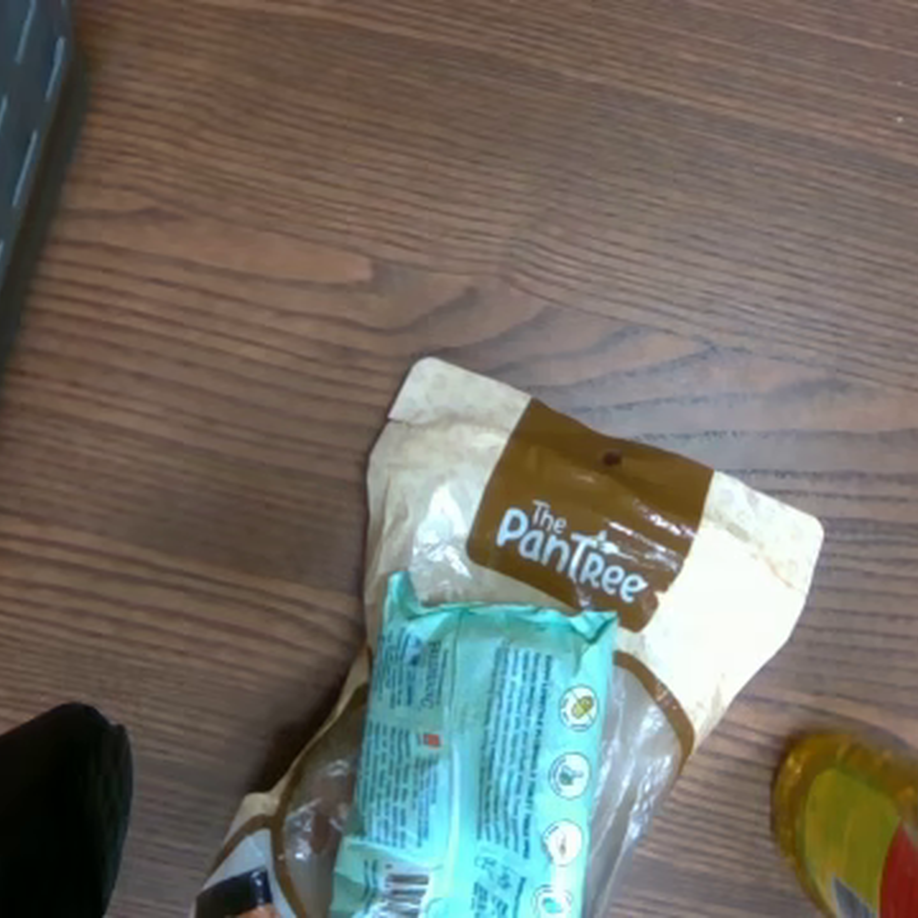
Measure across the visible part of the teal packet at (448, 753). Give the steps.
True span ≈ 7.0 cm
Edges: (363, 743), (598, 773)
Span in the image = sqrt((598 - 363)^2 + (773 - 743)^2) = 237 px
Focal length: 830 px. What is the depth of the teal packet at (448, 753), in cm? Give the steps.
Distance from the camera = focal length * true span / span in the image = 830 * 7.0 / 237 = 24.5 cm
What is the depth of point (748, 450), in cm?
31.2
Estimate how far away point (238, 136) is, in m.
0.307
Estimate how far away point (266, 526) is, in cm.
29.9
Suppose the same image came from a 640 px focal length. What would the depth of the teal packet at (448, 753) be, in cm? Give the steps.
Distance from the camera = focal length * true span / span in the image = 640 * 7.0 / 237 = 18.9 cm
